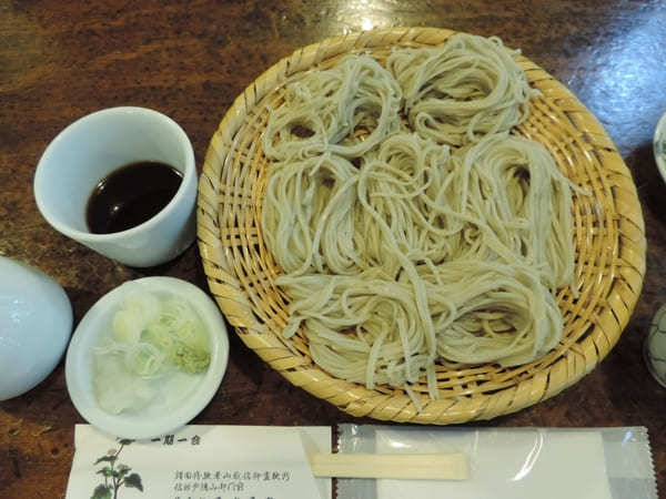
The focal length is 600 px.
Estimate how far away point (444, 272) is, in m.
0.336
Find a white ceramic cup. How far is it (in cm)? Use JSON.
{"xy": [101, 160], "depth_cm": 33.3}
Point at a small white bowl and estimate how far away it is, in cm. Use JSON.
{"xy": [162, 407], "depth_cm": 30.8}
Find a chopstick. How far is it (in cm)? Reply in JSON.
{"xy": [391, 466], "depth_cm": 30.3}
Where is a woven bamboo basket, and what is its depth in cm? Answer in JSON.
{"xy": [457, 387], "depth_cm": 31.1}
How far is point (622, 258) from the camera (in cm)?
32.4
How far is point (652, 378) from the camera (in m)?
0.331
